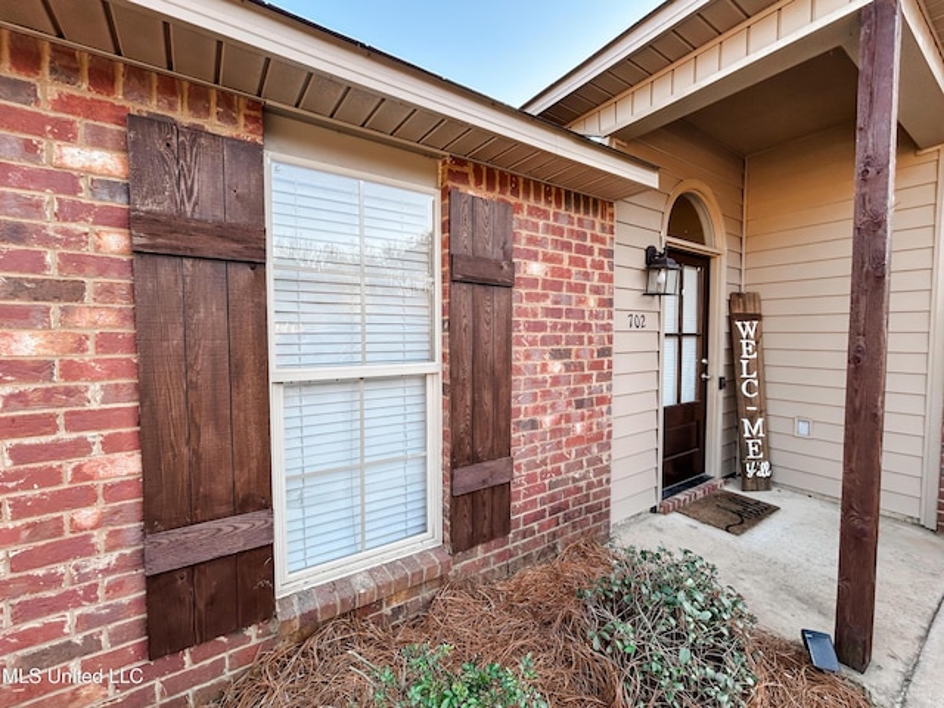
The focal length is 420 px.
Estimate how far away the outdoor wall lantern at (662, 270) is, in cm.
284.2
